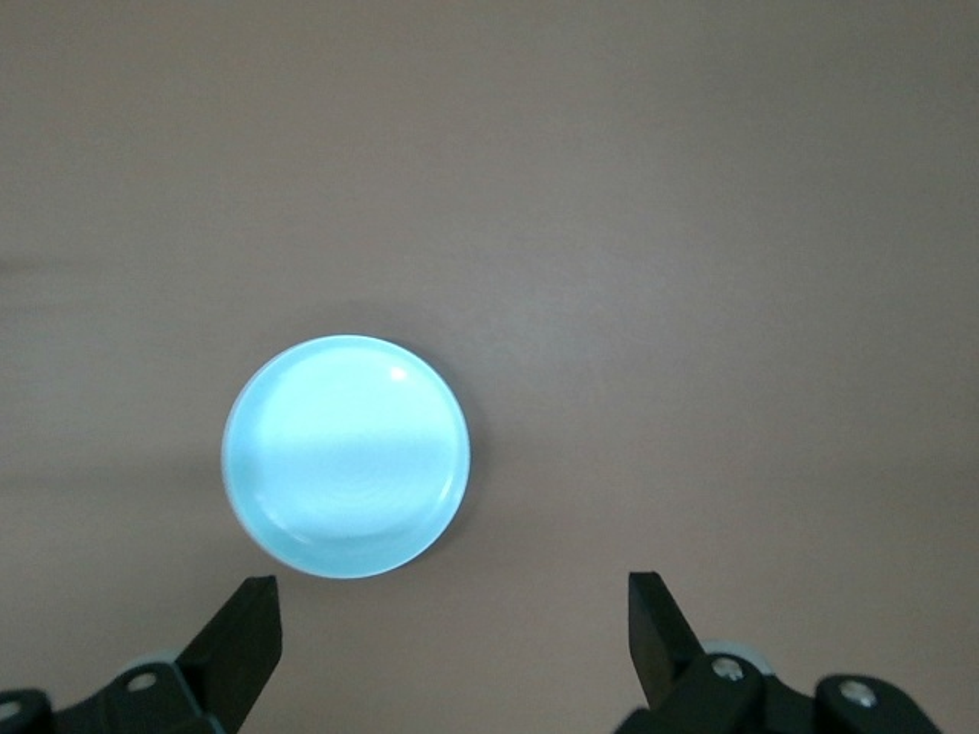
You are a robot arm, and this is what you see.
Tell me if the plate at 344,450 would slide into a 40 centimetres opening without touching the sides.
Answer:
yes
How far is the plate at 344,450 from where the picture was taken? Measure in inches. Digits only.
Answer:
18.3
